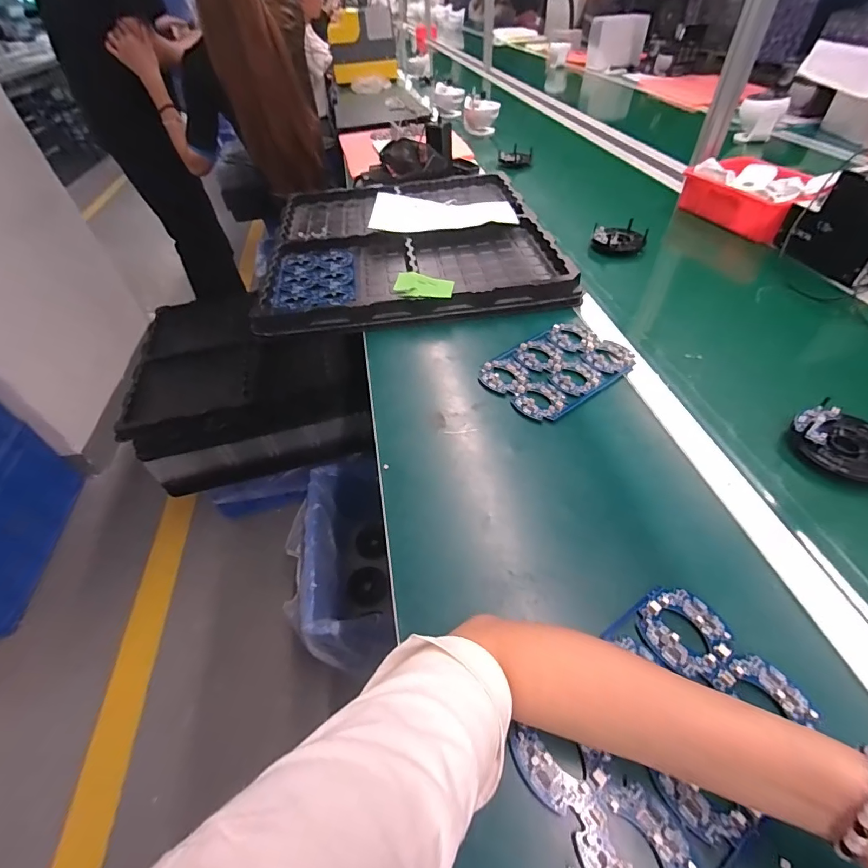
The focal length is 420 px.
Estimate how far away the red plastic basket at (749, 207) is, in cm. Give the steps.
Endpoints: (687, 168), (788, 213)
Actual size ≈ 22.2 cm
Size in the image = sqrt((788 - 687)^2 + (213 - 168)^2) = 111 px
Depth = focal length * actual size / size in the image = 420 * 22.2 / 111 = 84.0 cm
